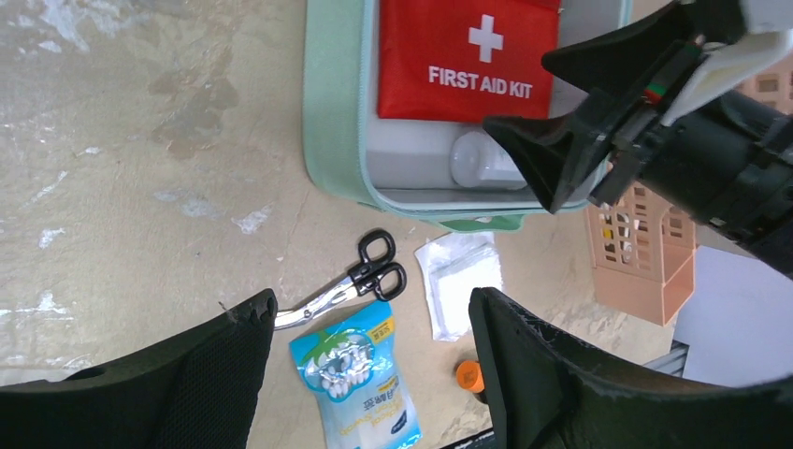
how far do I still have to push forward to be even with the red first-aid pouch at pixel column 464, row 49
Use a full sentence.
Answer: The remaining forward travel before the fingers are even with the red first-aid pouch at pixel column 464, row 49 is 9.4 inches.
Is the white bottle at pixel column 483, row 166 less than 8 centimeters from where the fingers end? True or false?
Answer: false
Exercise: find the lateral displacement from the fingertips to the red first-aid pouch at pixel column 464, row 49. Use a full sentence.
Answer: The left/right gap between the gripper fingers and the red first-aid pouch at pixel column 464, row 49 measures 2.2 inches right.
